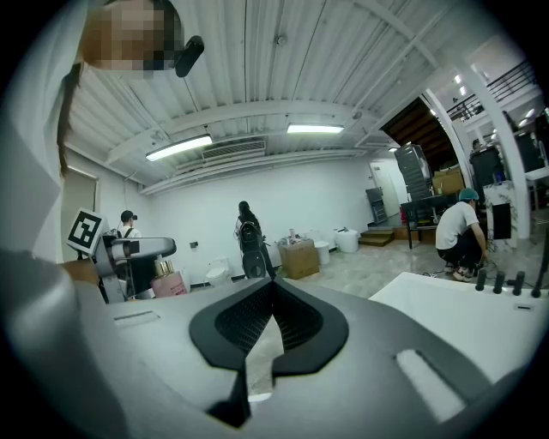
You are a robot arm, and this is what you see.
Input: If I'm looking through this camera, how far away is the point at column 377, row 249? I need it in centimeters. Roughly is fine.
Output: 225
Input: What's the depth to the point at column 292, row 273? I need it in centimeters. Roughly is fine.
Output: 215
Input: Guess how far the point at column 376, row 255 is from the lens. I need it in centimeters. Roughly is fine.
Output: 207
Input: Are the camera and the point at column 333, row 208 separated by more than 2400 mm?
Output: Yes
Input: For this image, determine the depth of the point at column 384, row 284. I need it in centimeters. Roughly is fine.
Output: 121
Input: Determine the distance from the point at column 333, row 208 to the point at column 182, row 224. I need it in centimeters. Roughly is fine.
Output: 378
